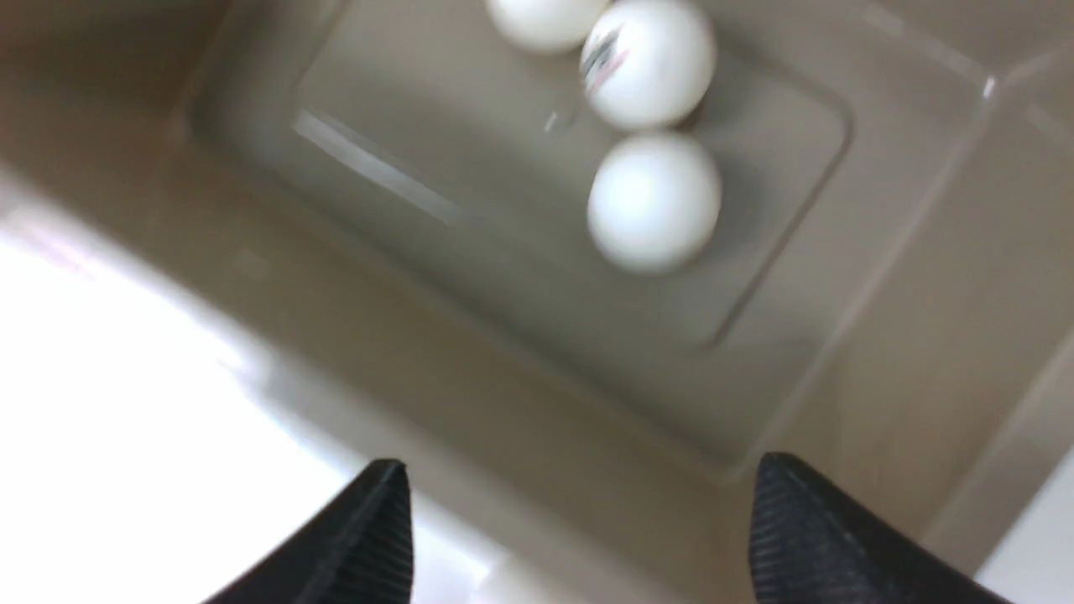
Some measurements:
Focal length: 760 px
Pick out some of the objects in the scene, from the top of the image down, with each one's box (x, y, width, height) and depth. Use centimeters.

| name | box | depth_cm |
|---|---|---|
| white ball | [581, 0, 136, 130] | 22.9 |
| white ball | [588, 132, 134, 141] | 22.8 |

